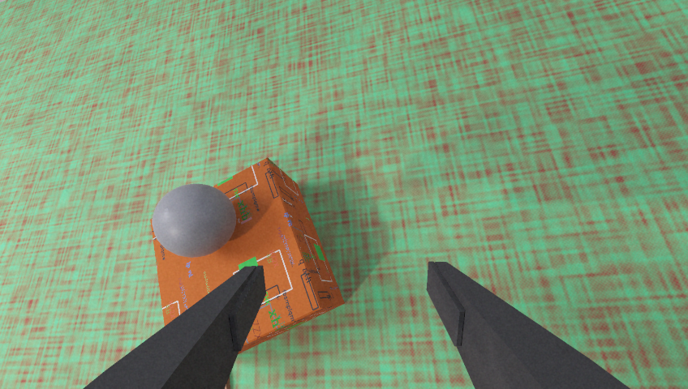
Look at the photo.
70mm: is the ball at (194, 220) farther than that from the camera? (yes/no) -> Yes.
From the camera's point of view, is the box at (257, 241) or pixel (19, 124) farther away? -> pixel (19, 124)
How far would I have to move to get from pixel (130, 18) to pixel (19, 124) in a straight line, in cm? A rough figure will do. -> 19
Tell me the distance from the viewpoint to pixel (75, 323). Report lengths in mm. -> 231
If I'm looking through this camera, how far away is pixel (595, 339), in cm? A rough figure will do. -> 15
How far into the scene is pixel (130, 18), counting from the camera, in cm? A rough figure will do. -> 37
